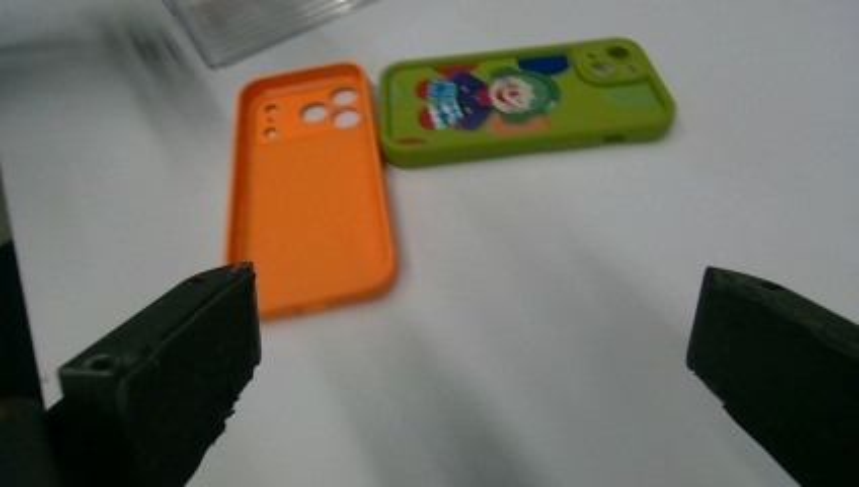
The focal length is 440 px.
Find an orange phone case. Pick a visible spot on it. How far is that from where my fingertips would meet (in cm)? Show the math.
Where the fingertips would meet: at (464, 269), depth ≈ 11.2 cm
Orange phone case: at (308, 187), depth ≈ 22.6 cm
Forward = object depth − fingertip depth = 22.6 − 11.2 = 11.4 cm
Right of the fingertips ≈ -7.1 cm
Down from the fingertips ≈ -3.5 cm
Distance = √(forward² + right² + down²) = √(11.4² + (-7.1)² + (-3.5)²) = 13.9 cm
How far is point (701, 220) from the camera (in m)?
0.20
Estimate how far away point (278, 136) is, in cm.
25.0
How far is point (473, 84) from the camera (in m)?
0.25
